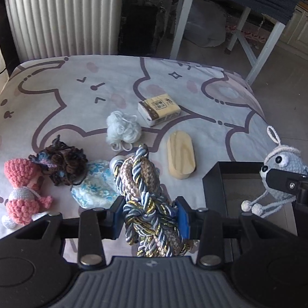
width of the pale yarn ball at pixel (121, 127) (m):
0.062
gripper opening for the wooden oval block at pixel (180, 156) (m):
0.051
